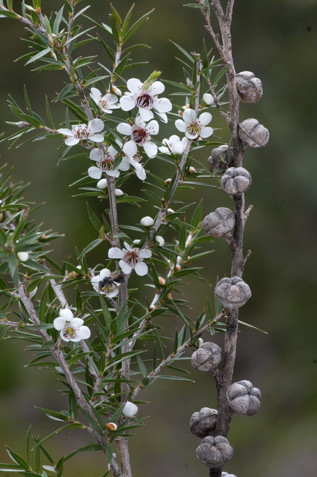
What's the camera depth reading for the grey woody seed capsule at [232, 292]? 17.2 cm.
From this vantage point, how far off is the spot at pixel [139, 258]? 19.0 cm.
How far back from the lens is the white flower at [145, 99]? 17.9 cm.
Could you tell me how far apart the cluster of seed capsules at [227, 285] and the seed capsule at [214, 451] really are? 4.5 cm.
Guess how far the seed capsule at [214, 451] is from the lens. 17.7 cm.
Tell me how far into the scene the cluster of seed capsules at [227, 285] sits, measured from the camera. 17.4 cm.
